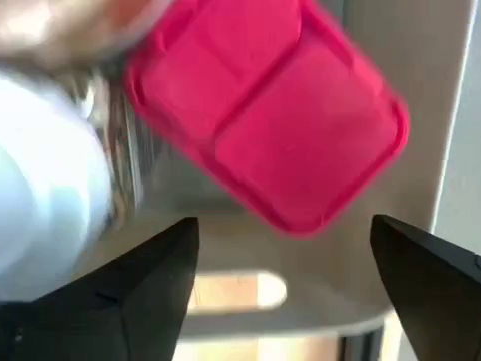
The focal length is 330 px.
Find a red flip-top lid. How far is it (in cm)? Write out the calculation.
Pixel: (256, 88)
Opposite edges: (203, 167), (335, 26)
Span in pixels = √((335 − 203)² + (167 − 26)²) = 193 px
Physical span ≈ 4.5 cm
Distance from the camera = focal length × physical span ÷ span in pixels = 330 × 4.5 ÷ 193 = 7.7 cm
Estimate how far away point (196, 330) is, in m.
0.101
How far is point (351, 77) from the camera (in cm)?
7.8
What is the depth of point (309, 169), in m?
0.084
